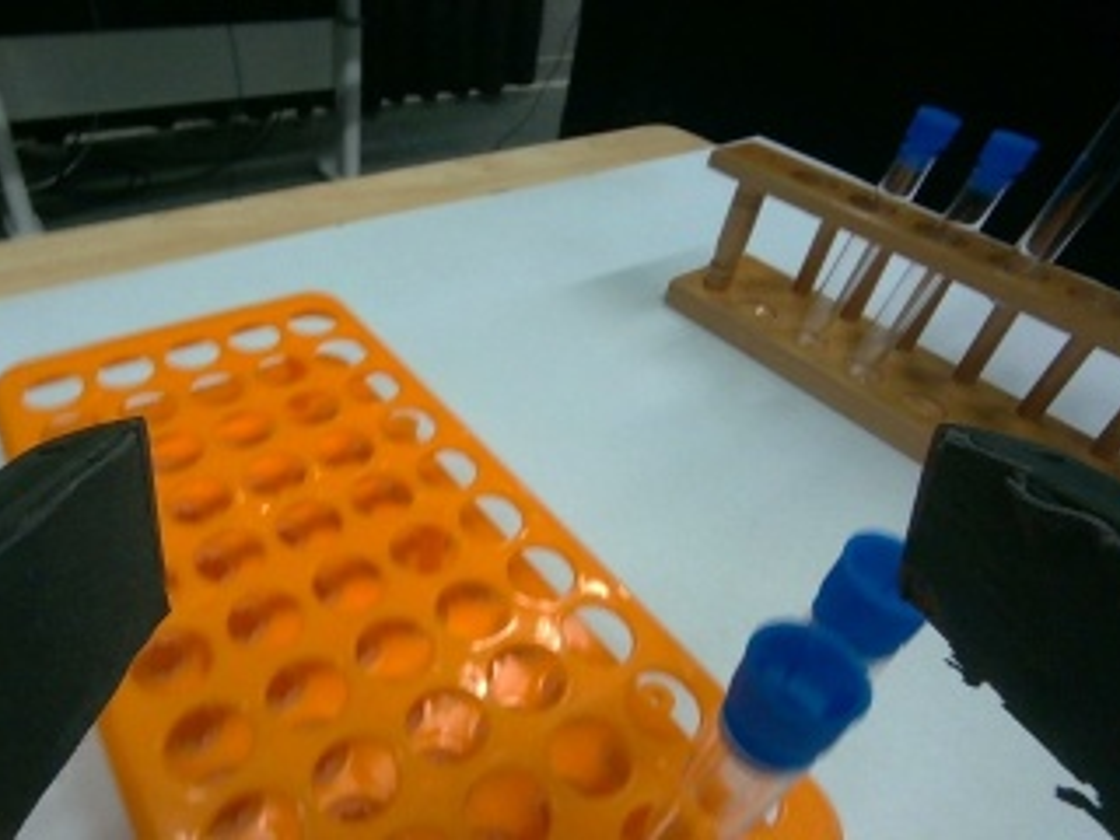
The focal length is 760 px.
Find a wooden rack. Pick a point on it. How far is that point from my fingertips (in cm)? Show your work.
Where the fingertips would meet: at (523, 471), depth ≈ 11.4 cm
Wooden rack: at (740, 295), depth ≈ 39.9 cm
Ahead = object depth − fingertip depth = 39.9 − 11.4 = 28.5 cm
Right of the fingertips ≈ 13.8 cm
Down from the fingertips ≈ -7.4 cm
Total distance = √(ahead² + right² + down²) = √(28.5² + 13.8² + (-7.4)²) = 32.5 cm
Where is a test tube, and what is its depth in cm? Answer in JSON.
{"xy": [936, 124], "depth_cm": 29.5}
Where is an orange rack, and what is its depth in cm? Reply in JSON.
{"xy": [411, 677], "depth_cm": 17.4}
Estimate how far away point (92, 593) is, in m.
0.073
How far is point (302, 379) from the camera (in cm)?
25.6
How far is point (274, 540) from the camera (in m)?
0.201
